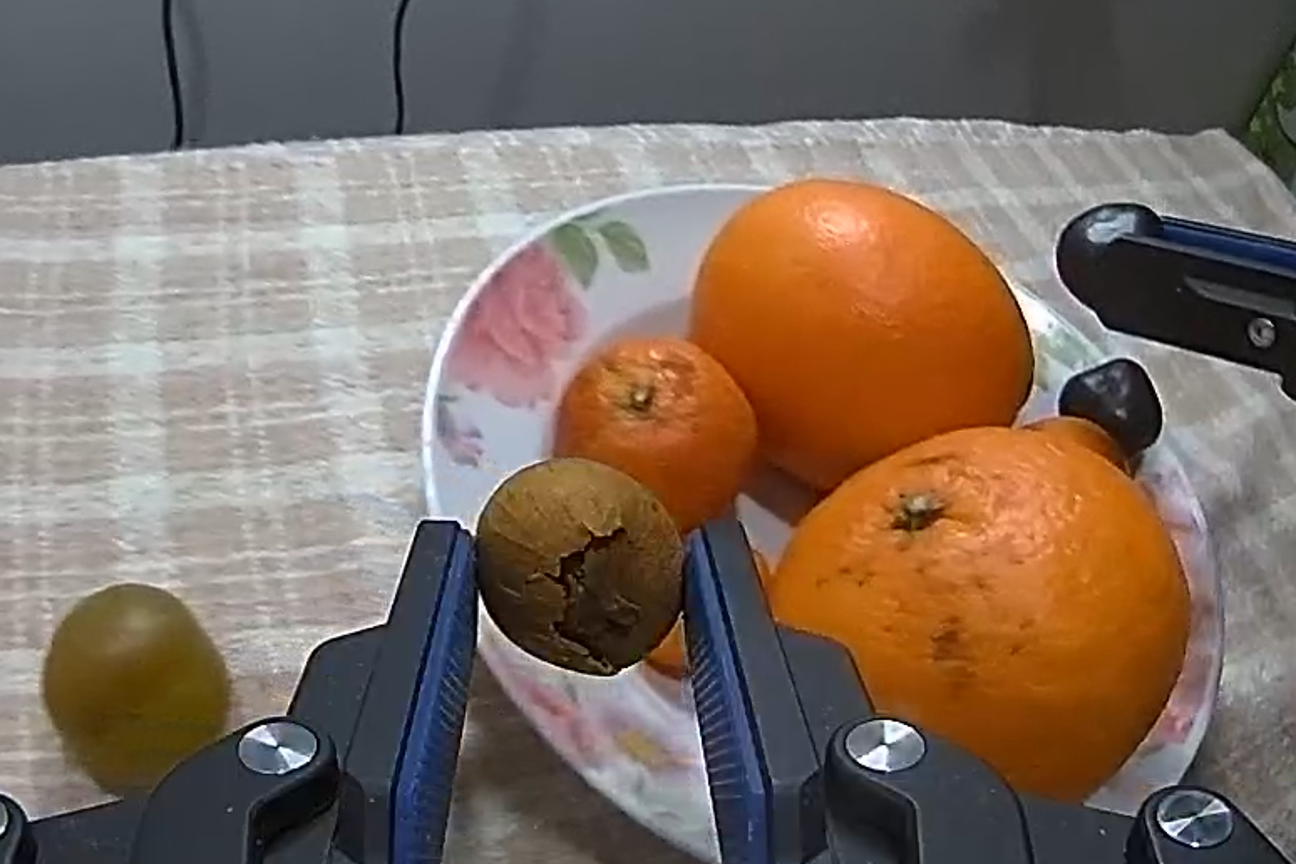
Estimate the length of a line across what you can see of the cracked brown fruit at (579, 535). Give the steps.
True size ≈ 2.6 cm
Edges: (579, 461), (579, 672)
Size in the image = 672 - 461 = 211 px
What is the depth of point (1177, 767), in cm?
15.6
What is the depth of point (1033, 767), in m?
0.131
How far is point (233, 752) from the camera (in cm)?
7.8
